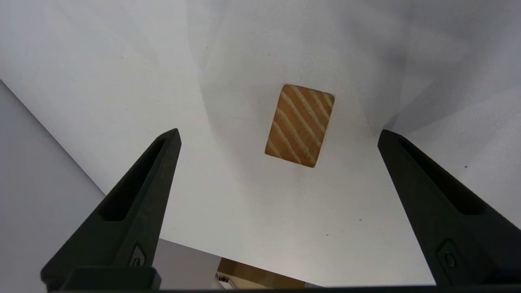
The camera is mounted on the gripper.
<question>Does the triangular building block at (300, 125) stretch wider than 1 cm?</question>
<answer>Yep</answer>
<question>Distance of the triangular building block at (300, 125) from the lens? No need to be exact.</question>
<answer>0.12 m or so.</answer>
